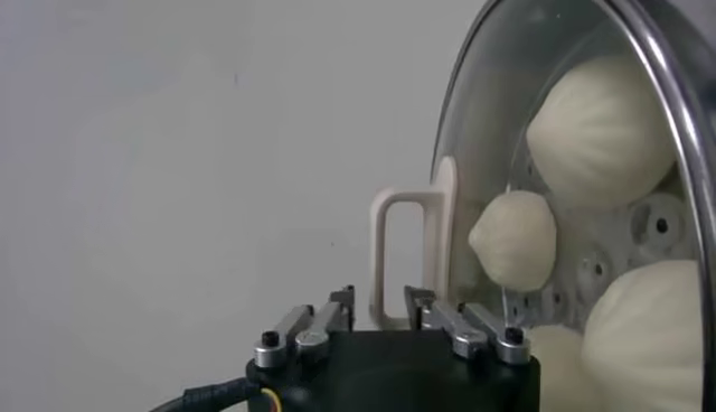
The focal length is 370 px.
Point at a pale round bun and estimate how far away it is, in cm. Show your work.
Location: (512, 233)
Opposite edges: (494, 199), (542, 284)
Apparent size = sqrt((542 - 494)^2 + (284 - 199)^2) = 98 px
Real size: about 7.1 cm
Depth = focal length * real size / apparent size = 370 * 7.1 / 98 = 26.8 cm
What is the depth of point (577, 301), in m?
0.242
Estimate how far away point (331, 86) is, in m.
0.489
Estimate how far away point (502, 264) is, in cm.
26.8
